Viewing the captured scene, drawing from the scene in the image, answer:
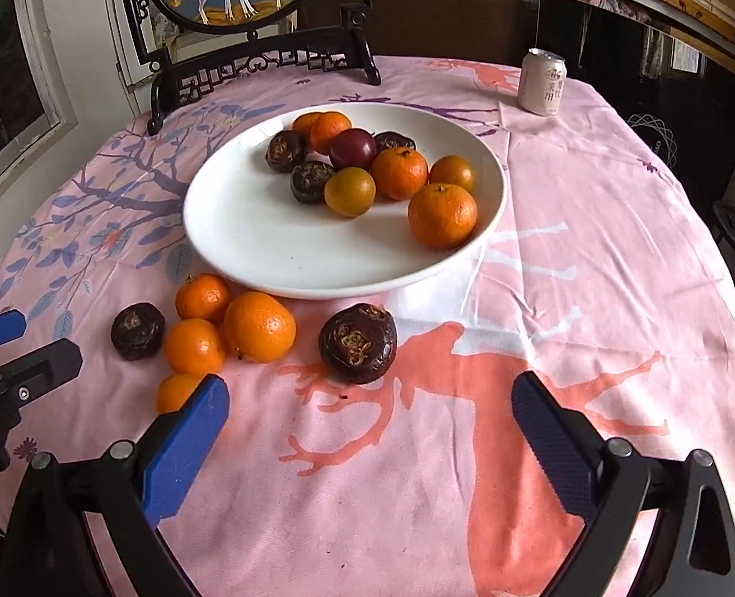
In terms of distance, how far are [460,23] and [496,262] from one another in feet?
3.458

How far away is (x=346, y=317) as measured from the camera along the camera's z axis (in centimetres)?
18.2

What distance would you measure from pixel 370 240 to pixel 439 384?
0.361 feet

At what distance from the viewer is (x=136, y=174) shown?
0.349m

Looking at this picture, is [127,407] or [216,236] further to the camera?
[216,236]

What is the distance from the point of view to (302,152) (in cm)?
27.9

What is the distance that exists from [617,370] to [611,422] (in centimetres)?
3.5

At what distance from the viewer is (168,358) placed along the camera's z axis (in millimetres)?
170

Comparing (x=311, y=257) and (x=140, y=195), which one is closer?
(x=311, y=257)

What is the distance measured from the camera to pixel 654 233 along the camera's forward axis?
0.227 m

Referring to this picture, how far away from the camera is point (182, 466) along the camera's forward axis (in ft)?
0.248

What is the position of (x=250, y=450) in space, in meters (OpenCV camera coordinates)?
(-0.060, 0.079, 0.159)

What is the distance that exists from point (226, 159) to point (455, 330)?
248 mm

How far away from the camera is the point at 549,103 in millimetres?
364

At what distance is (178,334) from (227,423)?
0.056m

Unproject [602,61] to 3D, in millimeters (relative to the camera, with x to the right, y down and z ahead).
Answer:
(1534, -1516, 1437)

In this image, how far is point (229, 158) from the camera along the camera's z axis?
0.284 meters

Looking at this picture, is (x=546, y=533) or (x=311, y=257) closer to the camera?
(x=546, y=533)

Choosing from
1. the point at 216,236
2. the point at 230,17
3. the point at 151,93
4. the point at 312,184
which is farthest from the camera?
the point at 151,93

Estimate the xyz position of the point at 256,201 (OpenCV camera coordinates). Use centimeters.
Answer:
(-9.3, -8.1, 27.1)

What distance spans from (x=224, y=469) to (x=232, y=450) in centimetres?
1.2

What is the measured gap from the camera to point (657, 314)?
0.600 ft

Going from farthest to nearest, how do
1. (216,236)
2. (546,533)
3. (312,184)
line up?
1. (312,184)
2. (216,236)
3. (546,533)
